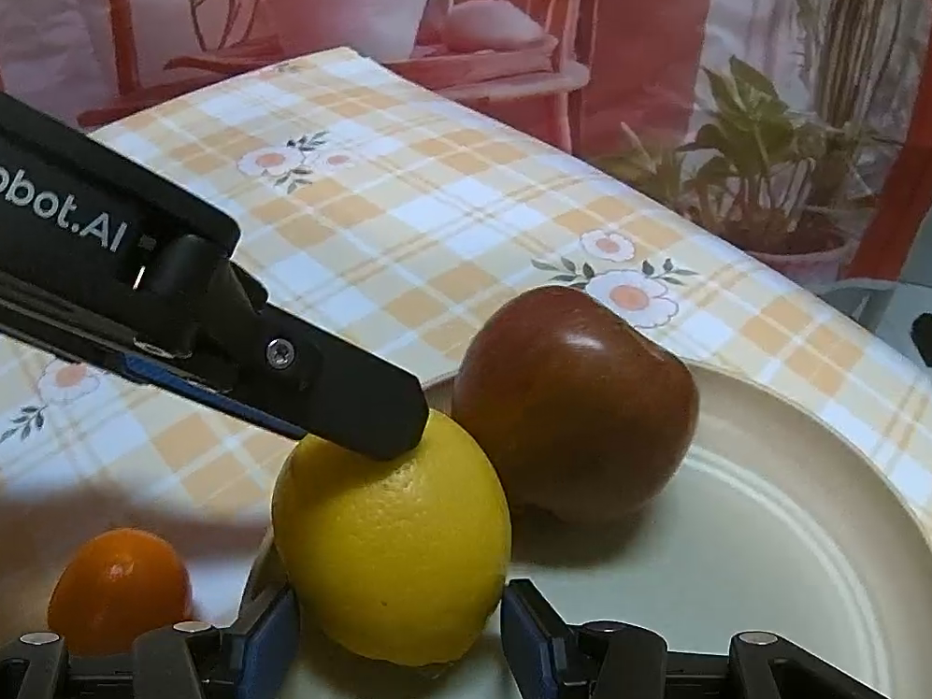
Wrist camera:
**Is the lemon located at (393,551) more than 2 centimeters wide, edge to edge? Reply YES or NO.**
YES

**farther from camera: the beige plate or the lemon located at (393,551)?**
the beige plate

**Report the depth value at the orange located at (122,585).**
about 16.3 centimeters

